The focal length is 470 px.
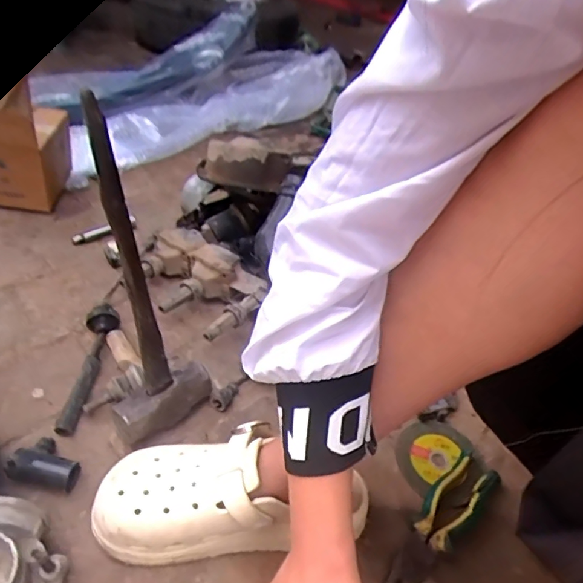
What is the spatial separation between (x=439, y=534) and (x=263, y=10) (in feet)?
4.65

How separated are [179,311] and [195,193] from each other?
224mm

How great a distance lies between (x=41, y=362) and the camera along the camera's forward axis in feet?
1.88

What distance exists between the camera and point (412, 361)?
32.1 centimetres

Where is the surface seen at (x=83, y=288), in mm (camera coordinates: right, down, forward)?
(-298, -4, 676)

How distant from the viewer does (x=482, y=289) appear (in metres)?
0.27

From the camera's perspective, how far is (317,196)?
29.6cm

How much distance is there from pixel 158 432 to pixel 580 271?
0.44m

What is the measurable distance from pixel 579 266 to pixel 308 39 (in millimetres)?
1777

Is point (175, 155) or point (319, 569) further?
point (175, 155)

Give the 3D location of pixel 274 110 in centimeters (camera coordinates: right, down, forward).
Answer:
(-4.4, -46.4, 121.6)

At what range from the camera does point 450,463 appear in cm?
55.3

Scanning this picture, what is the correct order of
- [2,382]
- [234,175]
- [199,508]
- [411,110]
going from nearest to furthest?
[411,110], [199,508], [2,382], [234,175]

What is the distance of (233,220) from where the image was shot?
30.07 inches

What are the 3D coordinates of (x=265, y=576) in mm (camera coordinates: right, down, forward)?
(-24, 262, 435)

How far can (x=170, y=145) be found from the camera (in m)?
1.01

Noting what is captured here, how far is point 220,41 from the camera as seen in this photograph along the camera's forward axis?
1.21m

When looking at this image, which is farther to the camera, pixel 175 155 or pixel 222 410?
pixel 175 155

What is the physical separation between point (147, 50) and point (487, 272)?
2096 mm

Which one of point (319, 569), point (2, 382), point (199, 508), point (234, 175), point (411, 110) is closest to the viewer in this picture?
point (411, 110)

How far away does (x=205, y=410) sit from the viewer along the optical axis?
1.793 feet

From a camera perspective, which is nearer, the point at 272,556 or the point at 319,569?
the point at 319,569

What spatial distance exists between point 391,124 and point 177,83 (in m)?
1.09
